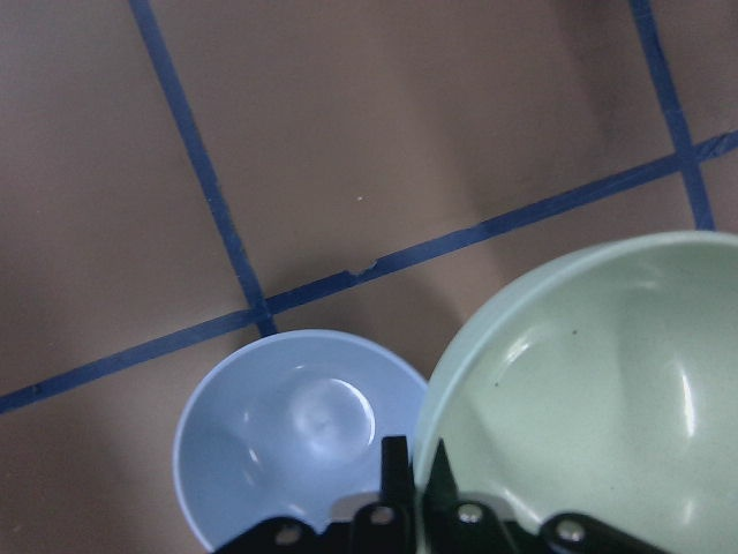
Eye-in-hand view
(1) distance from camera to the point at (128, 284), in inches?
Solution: 11.7
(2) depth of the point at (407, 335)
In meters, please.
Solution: 0.300
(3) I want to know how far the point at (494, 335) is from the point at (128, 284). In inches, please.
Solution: 8.9
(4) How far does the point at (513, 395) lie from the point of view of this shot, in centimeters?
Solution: 18.1
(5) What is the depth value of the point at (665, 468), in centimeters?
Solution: 18.1
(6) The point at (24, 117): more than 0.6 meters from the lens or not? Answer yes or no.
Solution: no
